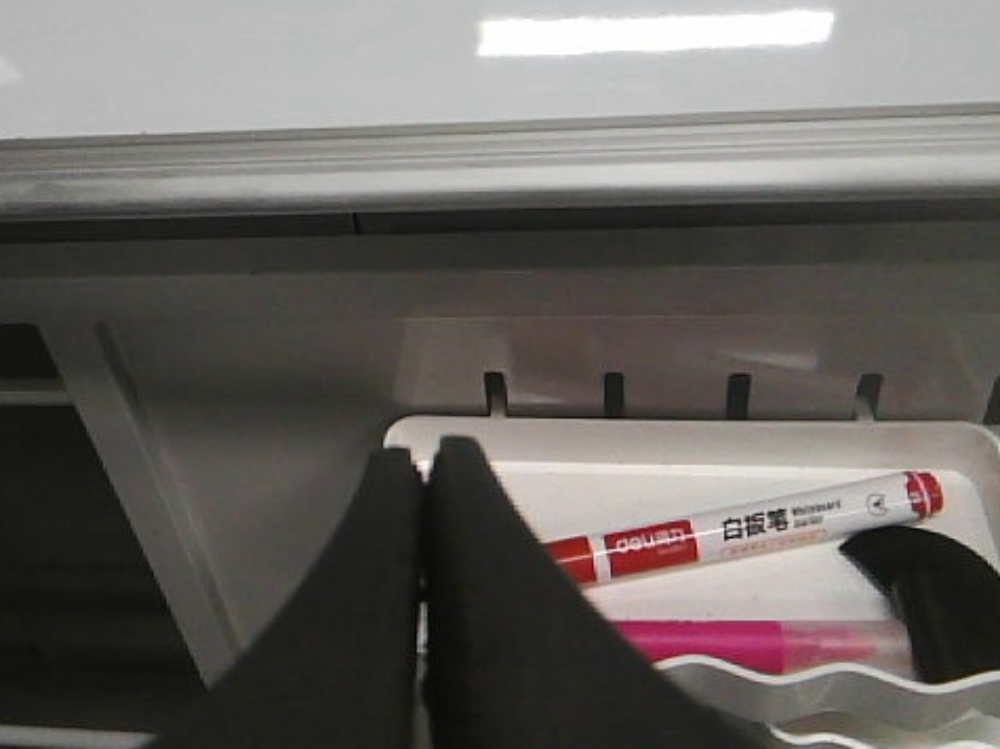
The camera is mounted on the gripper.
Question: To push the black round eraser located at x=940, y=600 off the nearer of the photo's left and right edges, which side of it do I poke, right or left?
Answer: left

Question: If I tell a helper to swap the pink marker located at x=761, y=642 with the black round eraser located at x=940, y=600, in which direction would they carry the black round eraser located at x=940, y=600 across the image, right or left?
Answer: left

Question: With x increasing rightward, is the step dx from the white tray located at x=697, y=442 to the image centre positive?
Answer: no

